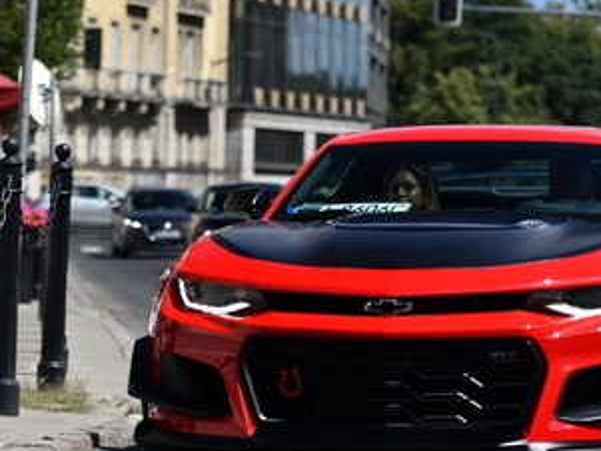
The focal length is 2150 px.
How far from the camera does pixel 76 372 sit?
13.8 metres

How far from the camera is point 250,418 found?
7796mm

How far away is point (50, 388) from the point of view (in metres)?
12.0

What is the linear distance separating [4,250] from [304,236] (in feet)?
10.5

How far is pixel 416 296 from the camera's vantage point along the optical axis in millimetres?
7528

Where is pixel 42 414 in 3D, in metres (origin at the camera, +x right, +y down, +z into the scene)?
(-1.27, 0.93, 10.67)

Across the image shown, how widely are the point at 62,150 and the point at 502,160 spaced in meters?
3.82

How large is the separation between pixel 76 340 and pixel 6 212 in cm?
606

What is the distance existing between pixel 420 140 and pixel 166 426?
6.65 feet

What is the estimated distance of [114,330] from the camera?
1904 cm

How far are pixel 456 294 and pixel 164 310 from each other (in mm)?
1181

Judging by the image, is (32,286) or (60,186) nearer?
(60,186)

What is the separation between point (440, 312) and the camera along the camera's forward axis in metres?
7.54

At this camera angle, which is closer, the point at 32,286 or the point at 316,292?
the point at 316,292

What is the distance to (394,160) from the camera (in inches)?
364

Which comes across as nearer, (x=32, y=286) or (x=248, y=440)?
(x=248, y=440)

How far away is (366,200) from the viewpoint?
906 centimetres

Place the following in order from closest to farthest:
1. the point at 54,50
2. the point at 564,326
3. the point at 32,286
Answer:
the point at 564,326 < the point at 32,286 < the point at 54,50

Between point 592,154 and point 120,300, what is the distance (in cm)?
1740

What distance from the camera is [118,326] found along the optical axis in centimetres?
1996

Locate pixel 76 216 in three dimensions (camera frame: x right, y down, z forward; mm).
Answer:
(-6696, -268, 64730)

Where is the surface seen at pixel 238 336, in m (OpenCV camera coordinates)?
(-0.22, 0.40, 7.76)

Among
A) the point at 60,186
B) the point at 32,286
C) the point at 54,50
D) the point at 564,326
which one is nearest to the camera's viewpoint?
the point at 564,326
